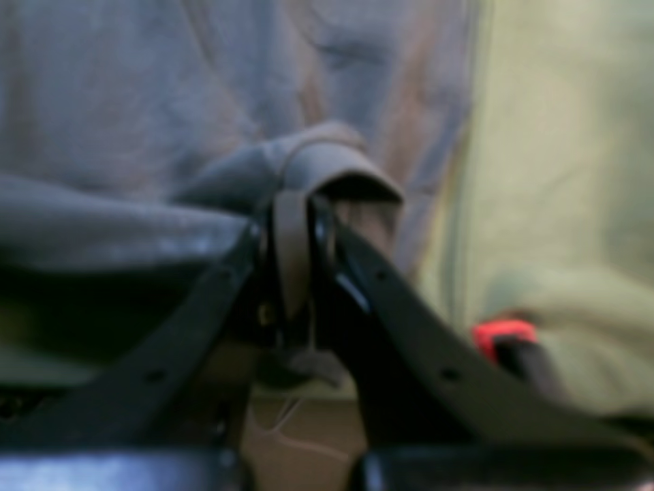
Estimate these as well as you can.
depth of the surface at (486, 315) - 21.5 cm
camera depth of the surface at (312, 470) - 83.9 cm
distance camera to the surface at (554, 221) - 23.3 cm
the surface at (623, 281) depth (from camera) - 22.8 cm
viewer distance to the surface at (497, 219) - 22.9 cm
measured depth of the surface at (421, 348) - 6.4 cm
